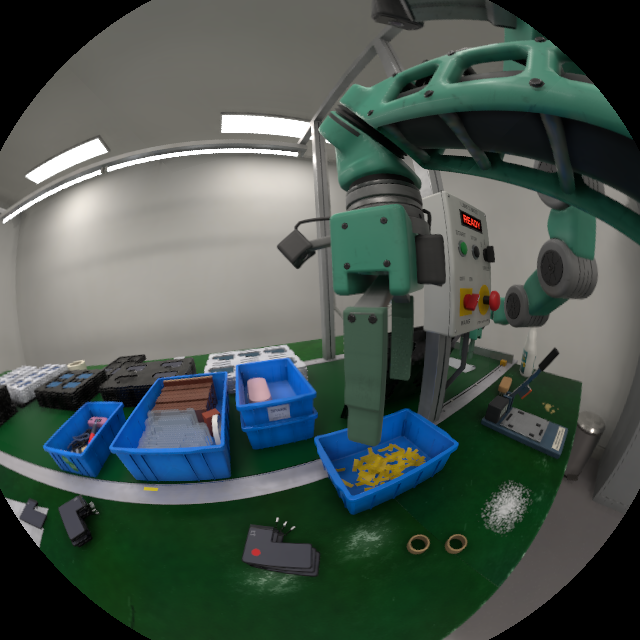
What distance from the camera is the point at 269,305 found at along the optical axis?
223.2cm

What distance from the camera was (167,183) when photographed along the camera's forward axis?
158.8 cm

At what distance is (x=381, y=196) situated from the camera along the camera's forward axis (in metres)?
0.130

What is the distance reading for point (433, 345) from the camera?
42.1 cm

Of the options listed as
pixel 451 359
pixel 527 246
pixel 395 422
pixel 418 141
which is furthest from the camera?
pixel 527 246

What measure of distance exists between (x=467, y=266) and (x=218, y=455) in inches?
21.50

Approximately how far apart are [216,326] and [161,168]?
1915mm

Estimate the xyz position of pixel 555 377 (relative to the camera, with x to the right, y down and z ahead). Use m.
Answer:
(0.917, 0.224, 0.467)

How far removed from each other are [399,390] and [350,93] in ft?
2.033

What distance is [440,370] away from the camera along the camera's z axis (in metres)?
0.422

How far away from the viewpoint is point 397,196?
128mm

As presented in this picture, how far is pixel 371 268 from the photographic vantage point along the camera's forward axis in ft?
0.384

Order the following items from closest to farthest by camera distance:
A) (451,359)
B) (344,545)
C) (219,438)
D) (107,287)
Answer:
(344,545) < (219,438) < (451,359) < (107,287)

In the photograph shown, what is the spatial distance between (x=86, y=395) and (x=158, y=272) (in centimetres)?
164.7

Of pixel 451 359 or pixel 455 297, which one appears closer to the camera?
pixel 455 297

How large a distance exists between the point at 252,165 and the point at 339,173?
8.209 ft

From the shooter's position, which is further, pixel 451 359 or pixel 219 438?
pixel 451 359

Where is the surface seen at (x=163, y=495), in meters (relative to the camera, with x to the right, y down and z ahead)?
(-0.287, 0.322, 0.232)

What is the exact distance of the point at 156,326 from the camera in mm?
1780

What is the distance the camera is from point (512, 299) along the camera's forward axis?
362mm

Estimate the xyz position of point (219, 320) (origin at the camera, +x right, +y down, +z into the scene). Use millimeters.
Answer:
(-1015, 5, 2045)

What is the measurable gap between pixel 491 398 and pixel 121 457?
93.5 centimetres

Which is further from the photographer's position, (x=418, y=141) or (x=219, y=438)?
(x=219, y=438)
